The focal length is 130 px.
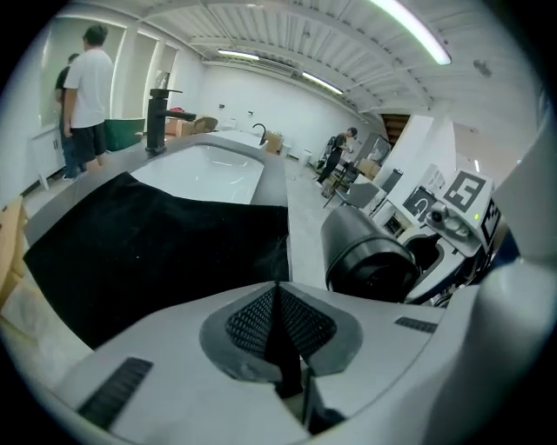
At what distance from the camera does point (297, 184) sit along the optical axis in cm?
288.0

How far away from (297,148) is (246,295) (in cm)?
522.5

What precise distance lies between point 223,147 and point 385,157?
14.600 ft

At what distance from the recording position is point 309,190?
285.6 cm

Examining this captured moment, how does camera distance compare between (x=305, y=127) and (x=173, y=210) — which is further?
(x=305, y=127)

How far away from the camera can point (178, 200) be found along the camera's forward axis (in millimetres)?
188

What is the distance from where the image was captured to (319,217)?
6.890 ft

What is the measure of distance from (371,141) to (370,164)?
1152 mm

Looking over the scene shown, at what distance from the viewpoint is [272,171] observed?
44.6cm

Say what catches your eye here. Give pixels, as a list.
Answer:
- black bag [156, 252]

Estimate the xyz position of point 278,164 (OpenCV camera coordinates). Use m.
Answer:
(0.013, -0.239, 0.546)

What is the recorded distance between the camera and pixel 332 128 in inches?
155.49

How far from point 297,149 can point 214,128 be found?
301.0cm

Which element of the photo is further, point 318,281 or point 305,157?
point 305,157

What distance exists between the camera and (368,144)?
10.242 feet

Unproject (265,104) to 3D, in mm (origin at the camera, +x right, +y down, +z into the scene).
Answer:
(-372, -3905, 3608)

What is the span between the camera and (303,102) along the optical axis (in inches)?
138.89

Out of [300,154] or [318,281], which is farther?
[300,154]
